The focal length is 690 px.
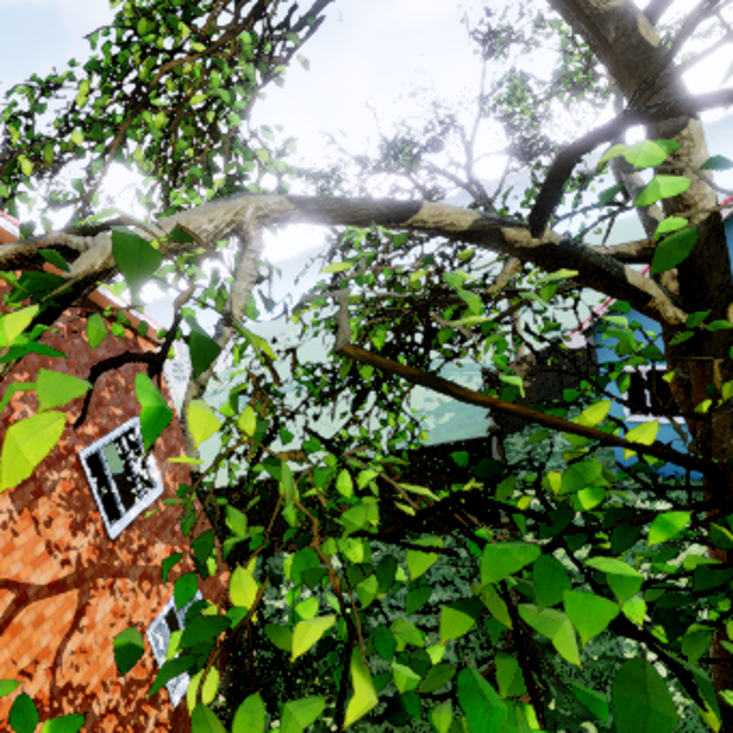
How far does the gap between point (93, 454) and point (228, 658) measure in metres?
4.92

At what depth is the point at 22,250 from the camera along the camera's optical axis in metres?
3.13

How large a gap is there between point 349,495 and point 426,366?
570 centimetres

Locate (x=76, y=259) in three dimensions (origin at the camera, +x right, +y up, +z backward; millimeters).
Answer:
(-1434, 518, -3278)

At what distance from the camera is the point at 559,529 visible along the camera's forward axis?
87.2 inches

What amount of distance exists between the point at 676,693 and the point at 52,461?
9486 mm

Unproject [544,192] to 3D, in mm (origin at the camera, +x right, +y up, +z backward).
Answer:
(1172, 1152, -5247)

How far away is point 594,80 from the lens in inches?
474

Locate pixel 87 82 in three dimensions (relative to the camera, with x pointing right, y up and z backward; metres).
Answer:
(-2.28, 2.25, -5.56)

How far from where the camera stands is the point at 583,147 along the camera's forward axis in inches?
189

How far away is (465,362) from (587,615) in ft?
124

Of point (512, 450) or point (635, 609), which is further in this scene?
point (512, 450)

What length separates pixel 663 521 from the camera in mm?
1879

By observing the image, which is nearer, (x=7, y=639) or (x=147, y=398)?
(x=147, y=398)

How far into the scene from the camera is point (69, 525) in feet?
28.5

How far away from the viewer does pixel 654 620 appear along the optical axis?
1255 cm

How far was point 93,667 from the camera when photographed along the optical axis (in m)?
8.36

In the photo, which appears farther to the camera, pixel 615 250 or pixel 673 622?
pixel 615 250

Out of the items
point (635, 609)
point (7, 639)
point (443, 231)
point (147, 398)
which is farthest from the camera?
point (7, 639)

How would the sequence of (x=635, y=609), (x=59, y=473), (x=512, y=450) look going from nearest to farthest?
(x=635, y=609), (x=59, y=473), (x=512, y=450)

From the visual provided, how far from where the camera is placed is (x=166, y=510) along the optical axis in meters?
11.4

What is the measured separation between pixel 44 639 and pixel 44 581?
715 mm

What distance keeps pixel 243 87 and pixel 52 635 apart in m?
6.59
